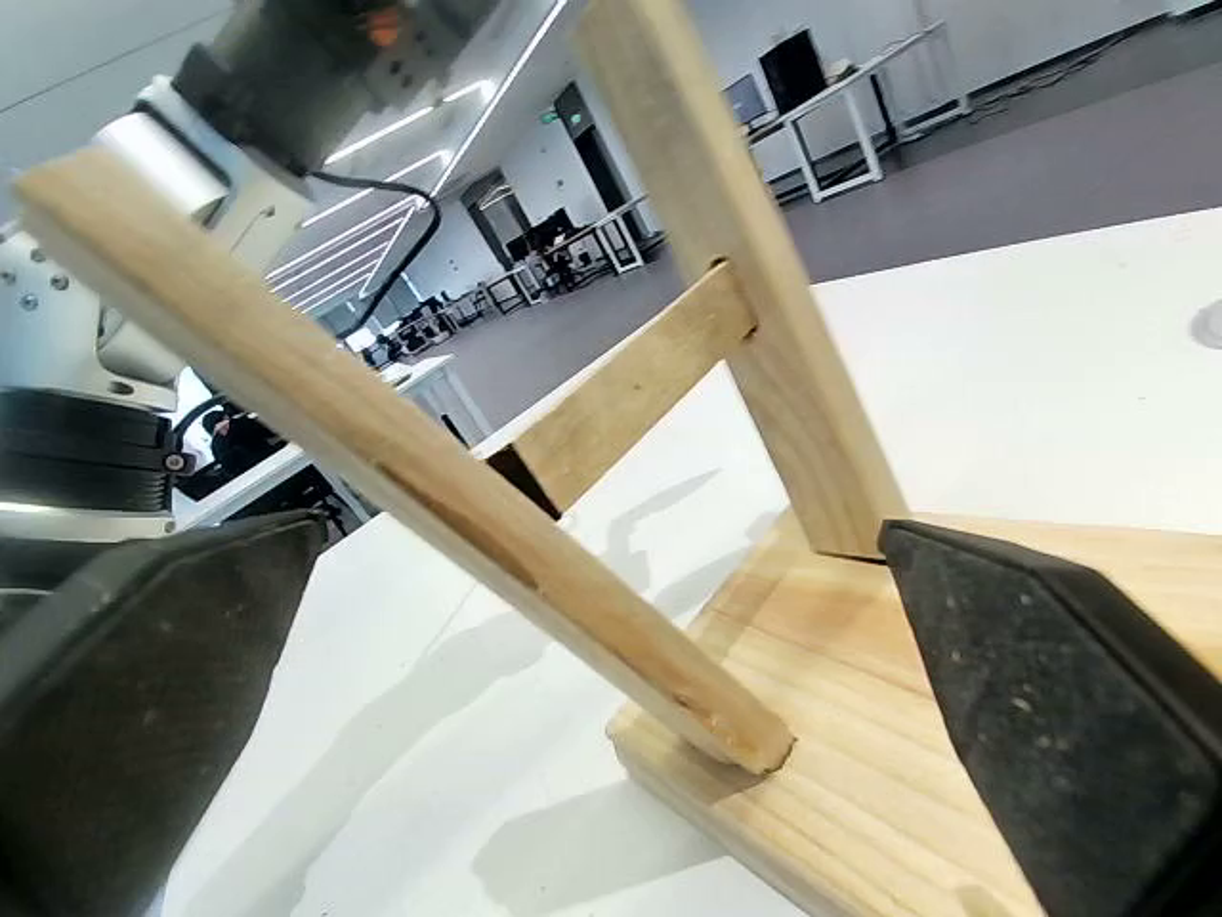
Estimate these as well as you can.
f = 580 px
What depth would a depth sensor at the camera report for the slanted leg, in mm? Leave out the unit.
112
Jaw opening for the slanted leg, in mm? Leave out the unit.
21
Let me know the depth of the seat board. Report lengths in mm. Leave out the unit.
149
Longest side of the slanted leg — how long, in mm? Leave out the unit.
202
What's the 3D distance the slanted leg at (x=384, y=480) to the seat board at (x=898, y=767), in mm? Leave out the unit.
144
